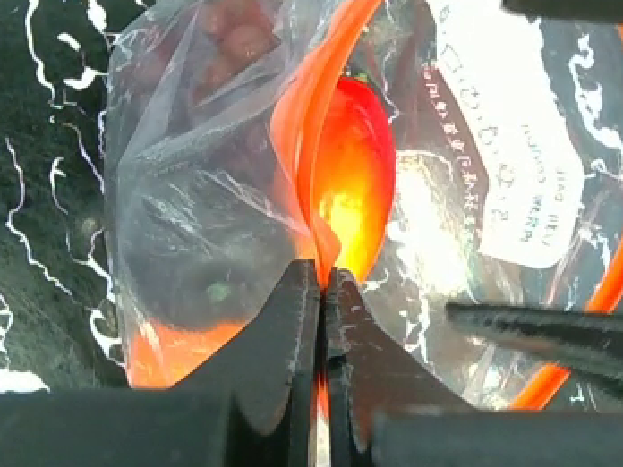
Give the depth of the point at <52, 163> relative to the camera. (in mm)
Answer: About 345 millimetres
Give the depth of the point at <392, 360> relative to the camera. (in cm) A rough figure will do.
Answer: About 10 centimetres
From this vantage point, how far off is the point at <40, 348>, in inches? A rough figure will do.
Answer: About 13 inches
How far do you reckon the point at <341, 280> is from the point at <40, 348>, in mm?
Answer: About 247 millimetres
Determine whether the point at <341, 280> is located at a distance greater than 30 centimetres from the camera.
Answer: No
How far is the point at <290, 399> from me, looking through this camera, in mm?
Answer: About 83 millimetres
